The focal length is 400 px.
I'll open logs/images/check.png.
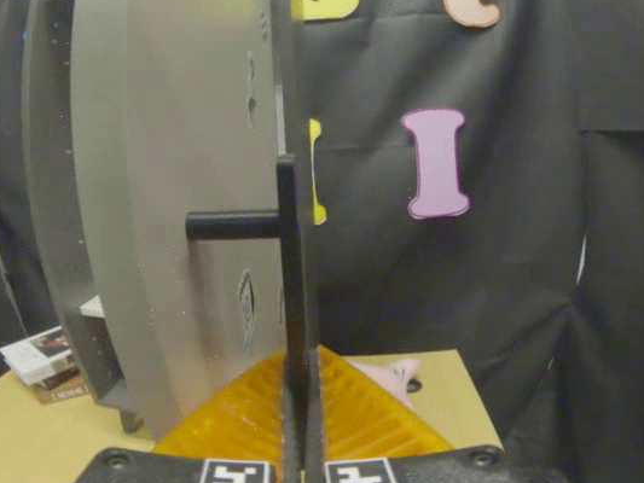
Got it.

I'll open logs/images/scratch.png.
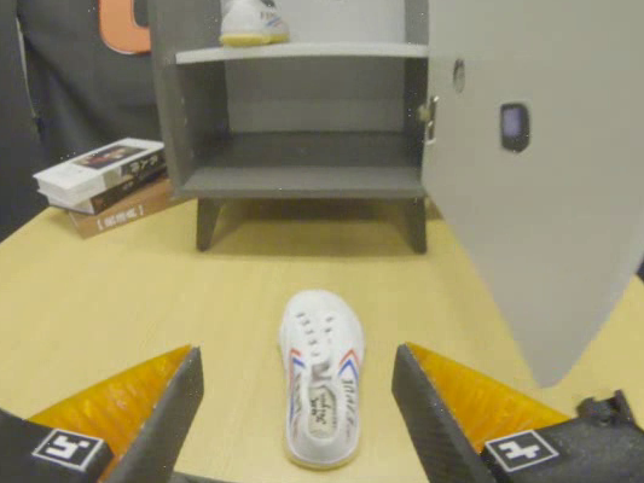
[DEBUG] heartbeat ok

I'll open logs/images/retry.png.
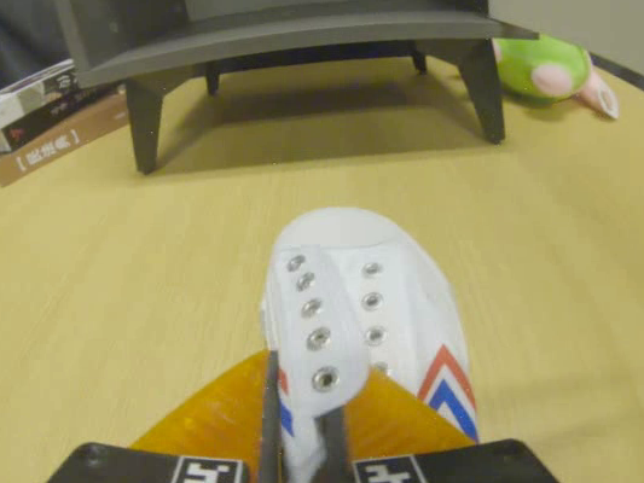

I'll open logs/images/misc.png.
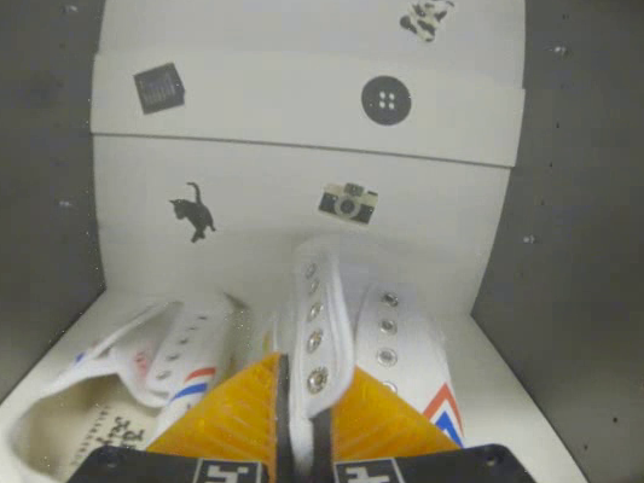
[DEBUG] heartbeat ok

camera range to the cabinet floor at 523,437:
8.1in
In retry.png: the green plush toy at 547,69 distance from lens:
11.1in
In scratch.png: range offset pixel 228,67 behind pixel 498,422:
20.3in
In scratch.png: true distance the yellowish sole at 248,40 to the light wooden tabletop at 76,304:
16.8in
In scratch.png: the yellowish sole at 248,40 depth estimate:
16.3in
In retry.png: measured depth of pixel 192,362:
6.8in
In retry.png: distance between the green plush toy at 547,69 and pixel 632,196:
6.0in
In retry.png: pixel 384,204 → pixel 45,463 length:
10.2in
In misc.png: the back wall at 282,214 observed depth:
11.7in
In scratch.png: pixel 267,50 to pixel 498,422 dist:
18.7in
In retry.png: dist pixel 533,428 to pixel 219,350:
5.7in
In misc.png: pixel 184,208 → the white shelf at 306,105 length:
5.0in
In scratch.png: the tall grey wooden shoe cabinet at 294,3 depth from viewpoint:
20.5in
